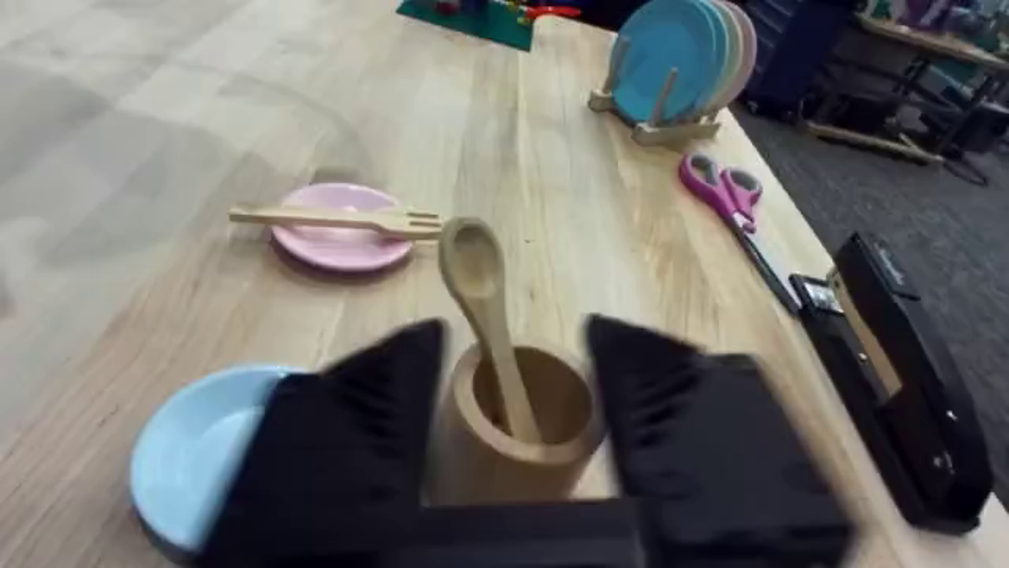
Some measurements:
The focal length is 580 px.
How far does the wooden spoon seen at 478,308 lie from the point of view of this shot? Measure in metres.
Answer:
0.215 metres
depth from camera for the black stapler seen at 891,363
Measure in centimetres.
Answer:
32.1 centimetres
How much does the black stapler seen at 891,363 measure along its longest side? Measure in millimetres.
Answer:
165 millimetres
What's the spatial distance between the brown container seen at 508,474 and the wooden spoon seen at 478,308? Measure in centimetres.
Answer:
6.0 centimetres
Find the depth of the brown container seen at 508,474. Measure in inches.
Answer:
7.5 inches
